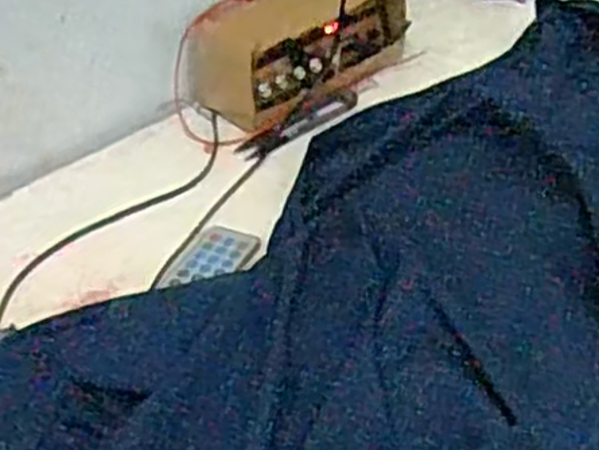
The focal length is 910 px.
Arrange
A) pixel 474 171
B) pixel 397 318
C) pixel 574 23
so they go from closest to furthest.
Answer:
pixel 397 318 < pixel 474 171 < pixel 574 23

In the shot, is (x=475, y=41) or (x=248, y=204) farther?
(x=475, y=41)

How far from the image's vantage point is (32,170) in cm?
71.2

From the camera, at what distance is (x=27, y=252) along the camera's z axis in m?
0.63

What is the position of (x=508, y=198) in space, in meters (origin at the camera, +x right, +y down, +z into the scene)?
(0.130, -0.017, 0.562)

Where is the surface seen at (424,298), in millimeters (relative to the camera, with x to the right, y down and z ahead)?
(69, 40, 498)

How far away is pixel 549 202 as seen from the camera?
1.795 feet

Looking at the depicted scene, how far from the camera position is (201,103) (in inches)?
29.82

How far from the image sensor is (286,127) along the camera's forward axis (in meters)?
0.72

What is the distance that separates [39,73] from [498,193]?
34.4cm

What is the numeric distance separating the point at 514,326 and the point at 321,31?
36.1cm

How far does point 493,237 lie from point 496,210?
1.16 inches

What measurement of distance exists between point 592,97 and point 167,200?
320mm

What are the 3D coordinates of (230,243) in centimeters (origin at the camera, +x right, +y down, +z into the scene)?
(-4.6, 1.2, 62.4)

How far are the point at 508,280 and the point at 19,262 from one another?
325 millimetres

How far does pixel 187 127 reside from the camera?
73.3cm

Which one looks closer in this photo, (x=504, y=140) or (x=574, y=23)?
(x=504, y=140)

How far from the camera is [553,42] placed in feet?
2.48

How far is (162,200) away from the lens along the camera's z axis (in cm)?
67.3

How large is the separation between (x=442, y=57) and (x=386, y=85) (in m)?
0.07

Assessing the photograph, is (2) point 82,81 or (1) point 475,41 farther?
(1) point 475,41

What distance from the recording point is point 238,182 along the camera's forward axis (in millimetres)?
681

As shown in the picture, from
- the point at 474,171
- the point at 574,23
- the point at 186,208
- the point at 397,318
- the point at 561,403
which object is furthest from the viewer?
the point at 574,23
